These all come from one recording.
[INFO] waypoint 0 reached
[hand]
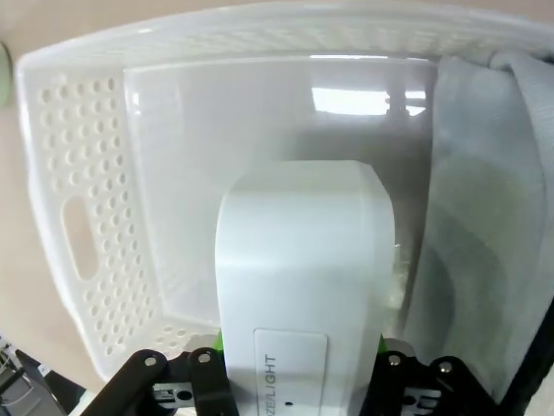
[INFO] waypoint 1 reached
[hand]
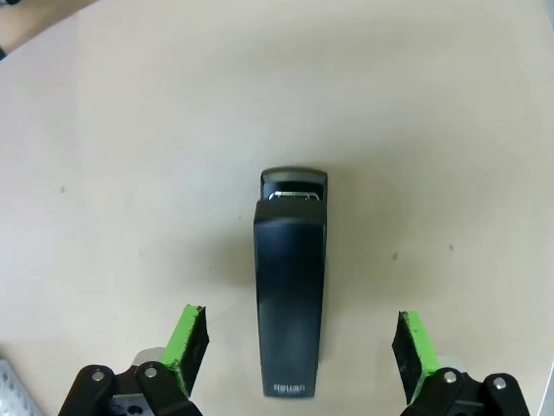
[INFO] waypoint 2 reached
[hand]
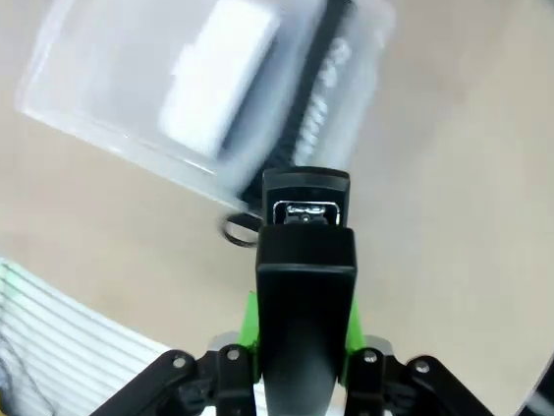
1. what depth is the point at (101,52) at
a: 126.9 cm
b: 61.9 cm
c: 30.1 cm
c: 30.1 cm
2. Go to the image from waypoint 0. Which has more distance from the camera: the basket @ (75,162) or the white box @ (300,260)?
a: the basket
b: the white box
a: the basket
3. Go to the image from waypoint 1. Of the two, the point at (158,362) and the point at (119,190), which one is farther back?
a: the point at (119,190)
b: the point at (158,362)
a: the point at (119,190)
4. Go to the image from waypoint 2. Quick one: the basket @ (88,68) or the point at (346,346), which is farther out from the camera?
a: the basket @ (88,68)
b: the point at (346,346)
a: the basket @ (88,68)
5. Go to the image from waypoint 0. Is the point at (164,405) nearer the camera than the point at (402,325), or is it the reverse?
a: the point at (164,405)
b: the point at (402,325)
a: the point at (164,405)
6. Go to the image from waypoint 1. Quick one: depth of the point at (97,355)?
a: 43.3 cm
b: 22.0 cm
b: 22.0 cm
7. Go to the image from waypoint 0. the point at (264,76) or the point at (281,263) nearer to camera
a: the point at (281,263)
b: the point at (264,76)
a: the point at (281,263)
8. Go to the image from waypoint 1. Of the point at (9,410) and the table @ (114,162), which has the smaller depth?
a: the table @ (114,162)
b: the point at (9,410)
a: the table @ (114,162)
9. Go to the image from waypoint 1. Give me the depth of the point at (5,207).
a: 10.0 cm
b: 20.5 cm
b: 20.5 cm
